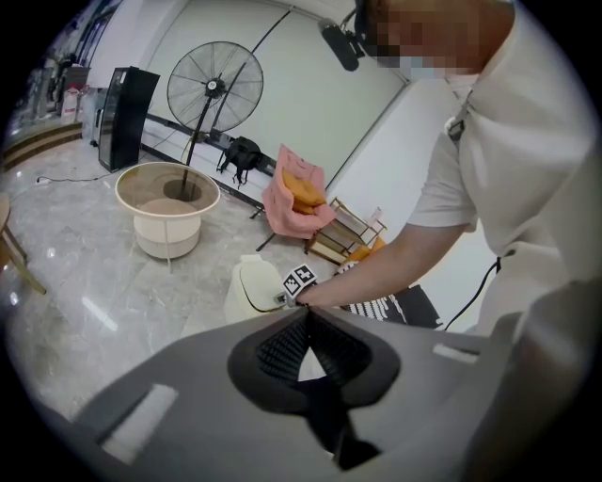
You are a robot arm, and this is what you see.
> For this image, determine the depth of the bin seen at (253, 288). Measure in meters. Round it.
0.5m.
> How far does the spot at pixel (378, 144) sit from the bin seen at (253, 288)? Measure in meters. Round it.
1.9m.
> Depth to the spot at pixel (288, 145), please. Measure in meters. Round it.
1.6m.
> Which of these two is further from the camera: the spot at pixel (317, 246), the spot at pixel (280, 168)?
The spot at pixel (317, 246).
> If I'm looking through this camera, how far away is the spot at pixel (308, 243)? Measure in meters. Round it.
1.7m.
> In this picture, how far from the camera is the spot at pixel (372, 161)? Measure in meters. Round it.
1.5m.
